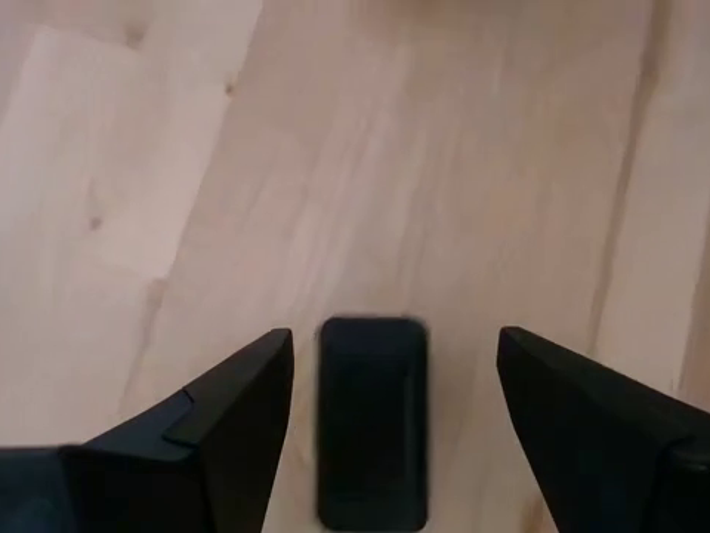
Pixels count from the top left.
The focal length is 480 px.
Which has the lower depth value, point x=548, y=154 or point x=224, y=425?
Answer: Point x=224, y=425.
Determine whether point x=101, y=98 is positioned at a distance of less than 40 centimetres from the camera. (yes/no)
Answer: Yes.
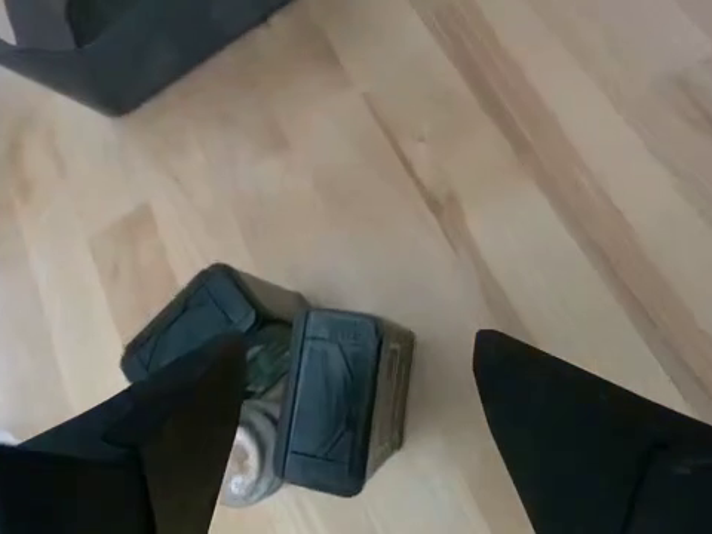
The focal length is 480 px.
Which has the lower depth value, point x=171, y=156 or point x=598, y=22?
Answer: Point x=598, y=22.
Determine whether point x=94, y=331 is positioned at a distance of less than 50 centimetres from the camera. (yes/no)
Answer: Yes.
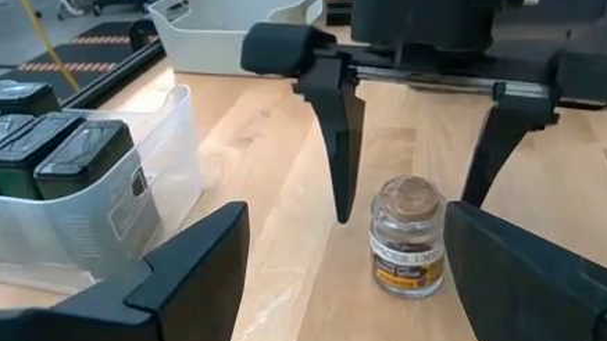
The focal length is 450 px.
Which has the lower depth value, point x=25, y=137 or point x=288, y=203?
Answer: Point x=25, y=137.
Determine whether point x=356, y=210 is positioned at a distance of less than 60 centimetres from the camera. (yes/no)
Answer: Yes.
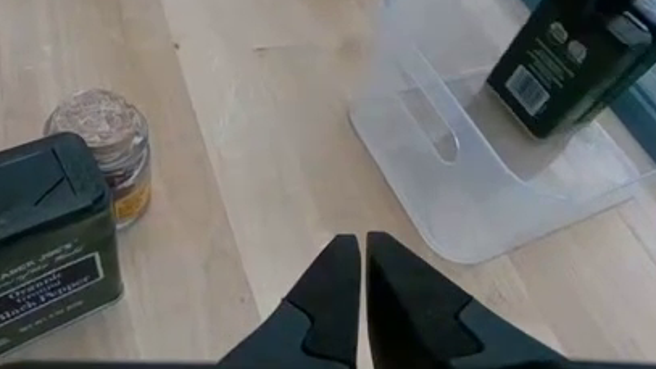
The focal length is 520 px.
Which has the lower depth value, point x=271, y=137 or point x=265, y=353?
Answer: Point x=265, y=353.
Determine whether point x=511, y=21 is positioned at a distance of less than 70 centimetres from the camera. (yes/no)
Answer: Yes.
